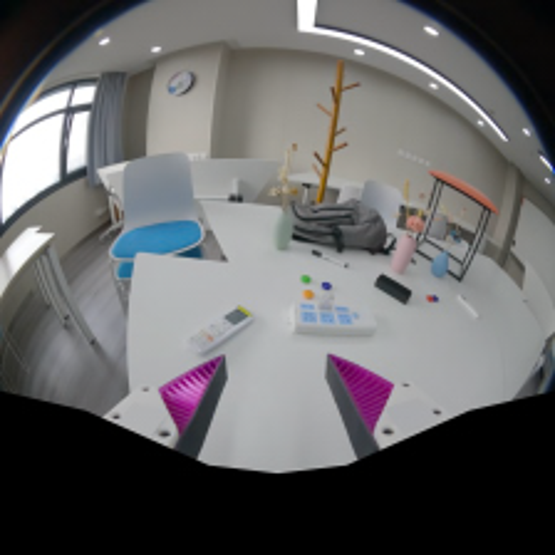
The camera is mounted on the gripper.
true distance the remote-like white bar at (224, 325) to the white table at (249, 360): 9.4 cm
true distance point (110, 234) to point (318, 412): 331.8 cm
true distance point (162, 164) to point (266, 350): 107.2 cm
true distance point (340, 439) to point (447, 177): 108.5 cm
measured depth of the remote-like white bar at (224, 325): 45.0 cm
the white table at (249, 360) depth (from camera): 41.1 cm
